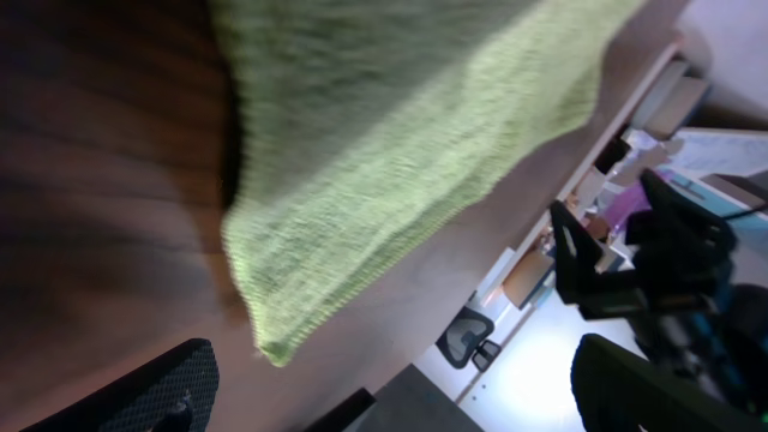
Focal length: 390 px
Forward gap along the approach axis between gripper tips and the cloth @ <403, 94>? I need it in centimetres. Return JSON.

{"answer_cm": 5.3}

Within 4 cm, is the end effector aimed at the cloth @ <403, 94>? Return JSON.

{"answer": false}

